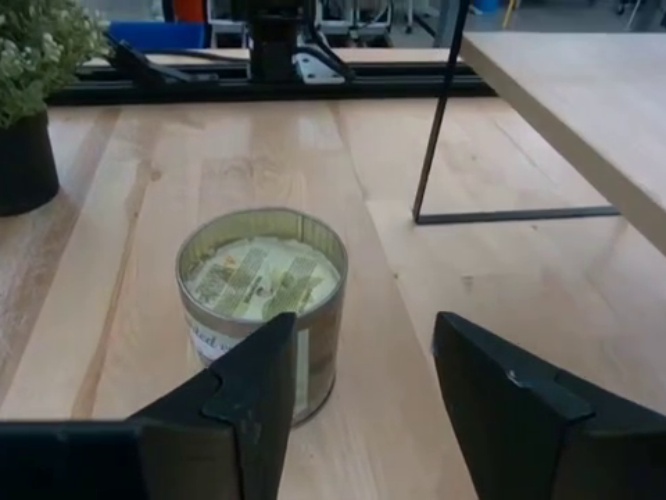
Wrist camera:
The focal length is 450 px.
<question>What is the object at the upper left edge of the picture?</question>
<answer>It is a leafy green plant in a black pot.</answer>
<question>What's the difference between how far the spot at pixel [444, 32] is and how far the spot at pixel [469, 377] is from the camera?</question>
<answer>Seen from the camera, the spot at pixel [444, 32] lies further off than the spot at pixel [469, 377] by about 227.8 centimeters.</answer>
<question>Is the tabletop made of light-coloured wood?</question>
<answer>Yes, it is.</answer>
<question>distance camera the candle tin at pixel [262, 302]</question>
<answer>The photo places the candle tin at pixel [262, 302] at a depth of 20.4 centimeters.</answer>
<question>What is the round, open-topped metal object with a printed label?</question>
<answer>It is a tin can.</answer>
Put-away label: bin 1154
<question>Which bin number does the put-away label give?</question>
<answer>The label gives bin 1154.</answer>
